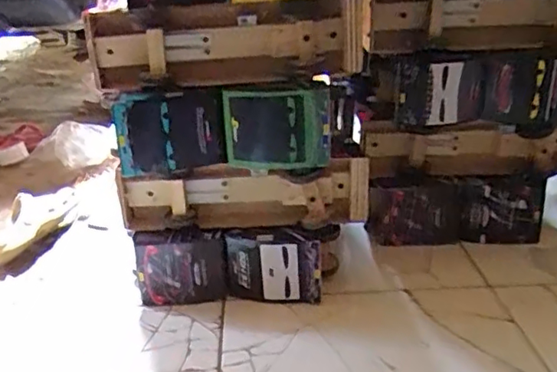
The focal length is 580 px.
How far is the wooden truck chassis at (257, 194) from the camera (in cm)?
84.5
